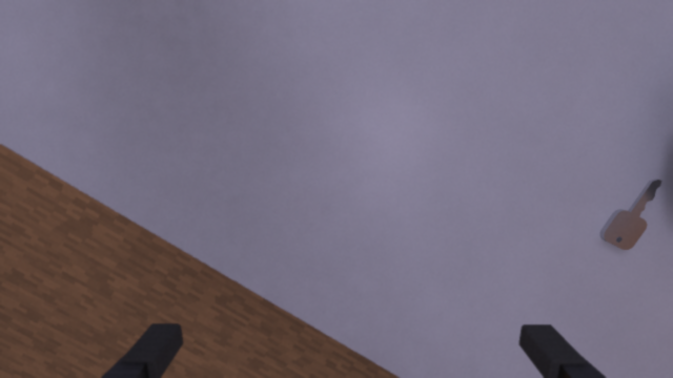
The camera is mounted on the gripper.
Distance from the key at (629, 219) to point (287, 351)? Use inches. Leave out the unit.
45.6
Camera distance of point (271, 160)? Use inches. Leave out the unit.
8.3
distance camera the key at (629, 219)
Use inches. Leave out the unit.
8.6
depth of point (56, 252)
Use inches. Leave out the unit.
42.7
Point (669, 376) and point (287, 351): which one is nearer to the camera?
point (669, 376)
